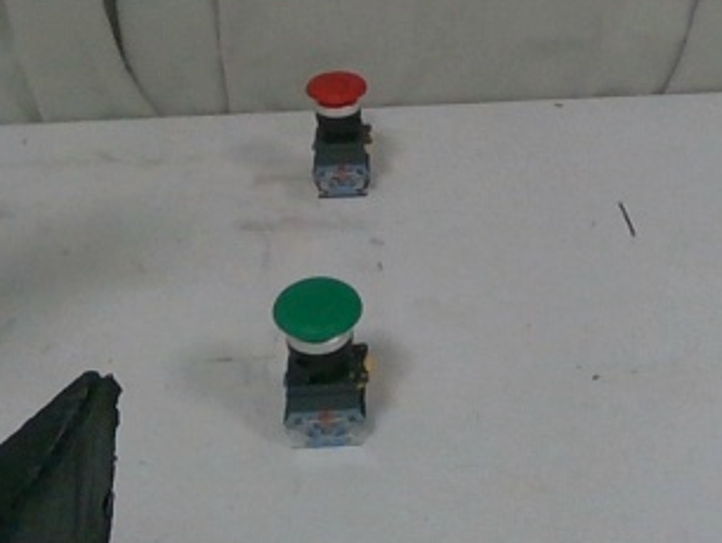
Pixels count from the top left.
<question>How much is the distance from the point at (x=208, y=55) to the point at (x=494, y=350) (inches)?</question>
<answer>13 inches.</answer>
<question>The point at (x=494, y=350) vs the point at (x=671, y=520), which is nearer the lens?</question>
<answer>The point at (x=671, y=520).</answer>
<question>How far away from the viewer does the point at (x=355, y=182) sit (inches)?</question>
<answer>24 inches.</answer>
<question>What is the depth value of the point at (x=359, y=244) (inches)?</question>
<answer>22 inches.</answer>
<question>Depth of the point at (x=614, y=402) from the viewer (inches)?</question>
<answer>18 inches.</answer>
